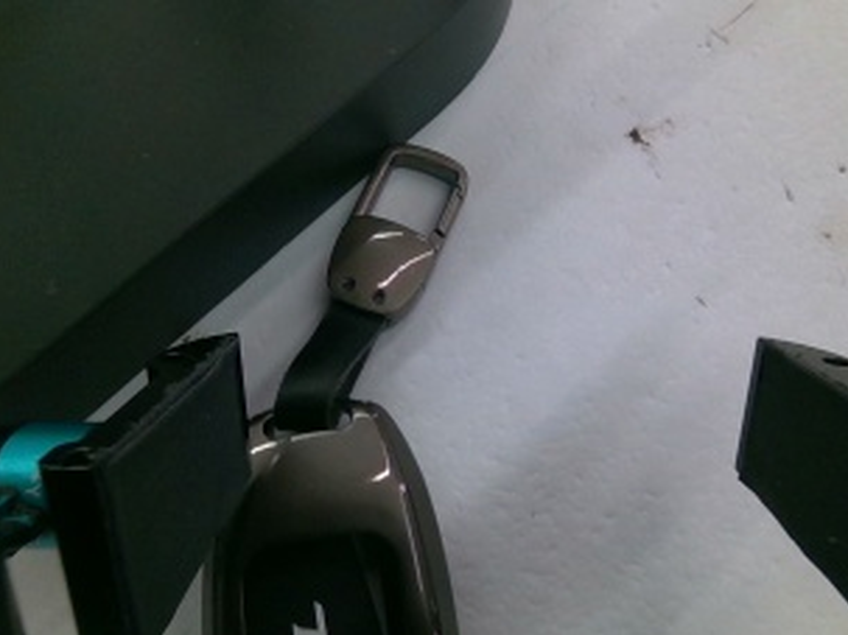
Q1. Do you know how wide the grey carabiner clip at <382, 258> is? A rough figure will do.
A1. 2 cm, roughly.

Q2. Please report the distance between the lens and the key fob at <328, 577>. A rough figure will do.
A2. About 10 cm.

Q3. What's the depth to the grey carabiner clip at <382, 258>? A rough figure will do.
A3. 13 cm from the camera.

